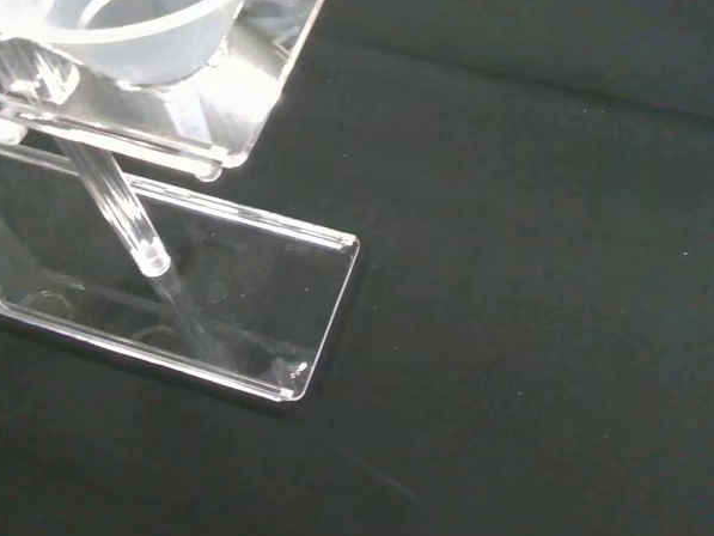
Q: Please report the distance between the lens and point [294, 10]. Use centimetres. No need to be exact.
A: 22 cm
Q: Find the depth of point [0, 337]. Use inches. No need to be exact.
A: 15 in
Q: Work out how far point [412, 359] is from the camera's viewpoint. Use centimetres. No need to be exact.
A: 36 cm
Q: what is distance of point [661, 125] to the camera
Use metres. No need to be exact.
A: 0.43 m
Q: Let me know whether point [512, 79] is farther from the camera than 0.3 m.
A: Yes
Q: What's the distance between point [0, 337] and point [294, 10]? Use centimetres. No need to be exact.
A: 25 cm
